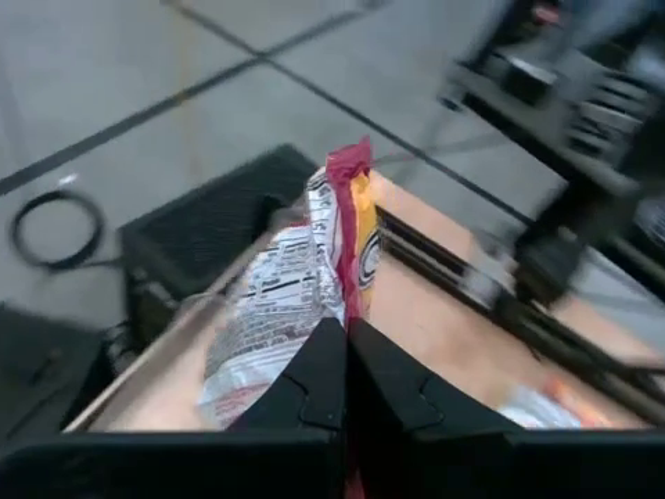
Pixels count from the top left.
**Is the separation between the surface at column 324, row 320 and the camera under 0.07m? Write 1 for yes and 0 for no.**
0

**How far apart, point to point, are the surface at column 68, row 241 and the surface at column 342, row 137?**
The surface at column 68, row 241 and the surface at column 342, row 137 are 1.49m apart.

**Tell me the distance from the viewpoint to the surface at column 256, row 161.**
The estimated depth of the surface at column 256, row 161 from the camera is 1.24m.

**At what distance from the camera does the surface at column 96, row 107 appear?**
Along the camera's viewing axis, the surface at column 96, row 107 is 1.97m out.

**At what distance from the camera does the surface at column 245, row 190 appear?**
The surface at column 245, row 190 lies at roughly 1.16m from the camera.

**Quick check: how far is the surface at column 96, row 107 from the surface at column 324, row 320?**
From the surface at column 96, row 107 to the surface at column 324, row 320 it is 2.26m.

